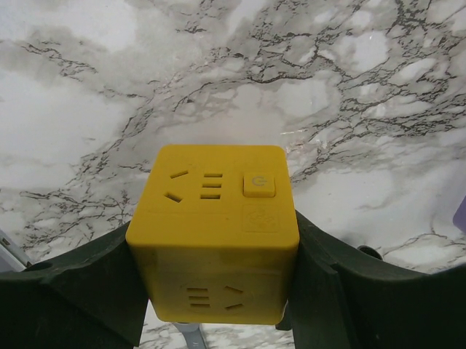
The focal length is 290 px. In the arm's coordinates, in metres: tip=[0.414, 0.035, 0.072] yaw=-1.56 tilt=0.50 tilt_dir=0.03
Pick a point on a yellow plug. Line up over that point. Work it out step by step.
Yellow plug: at (212, 236)
Where the gripper would land: (222, 213)
Gap right in the image ≈ 0.000 m
Gap up in the image ≈ 0.019 m (as if seen from straight overhead; perspective puts the point's pixel below the landing spot)
Image right, in the arm's axes = (cos(yaw), sin(yaw)) = (cos(-1.56), sin(-1.56)) = (0.011, -1.000)
Image up, in the arm's axes = (-sin(yaw), cos(yaw)) = (1.000, 0.011)
Move = gap right × image right + gap up × image up = 0.000 × (0.011, -1.000) + 0.019 × (1.000, 0.011) = (0.019, 0.000) m
Goal = tip + move = (0.414, 0.035) + (0.019, 0.000) = (0.433, 0.035) m
Length of the move = √(0.019² + 0.000²) = 0.019 m
Already lined up (within 0.02 m)? 0.019 < 0.02, so yes
